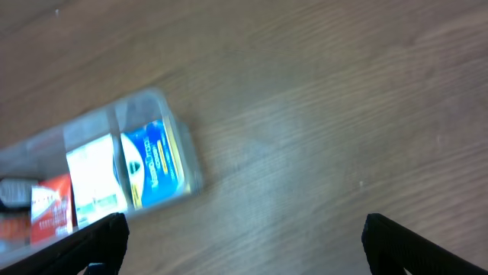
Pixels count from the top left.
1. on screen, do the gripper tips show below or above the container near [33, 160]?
below
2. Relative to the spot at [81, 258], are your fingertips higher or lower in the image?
higher
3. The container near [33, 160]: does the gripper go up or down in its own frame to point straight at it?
down
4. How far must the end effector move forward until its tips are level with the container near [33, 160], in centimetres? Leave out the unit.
23.5
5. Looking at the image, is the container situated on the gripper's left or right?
left
